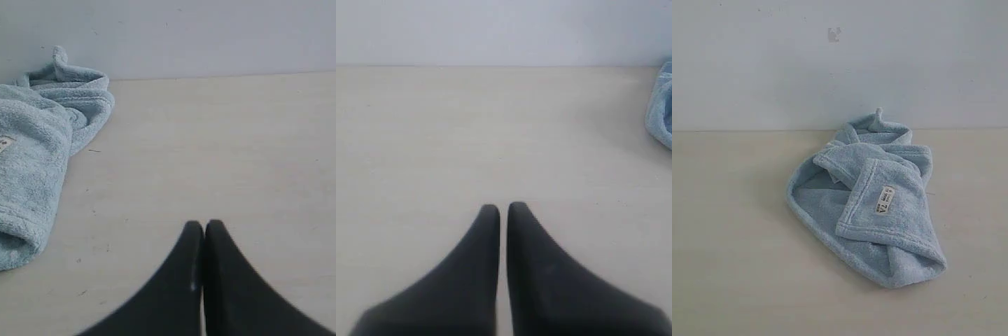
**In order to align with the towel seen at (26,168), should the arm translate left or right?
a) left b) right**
a

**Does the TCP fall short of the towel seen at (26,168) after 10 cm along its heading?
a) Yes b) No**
a

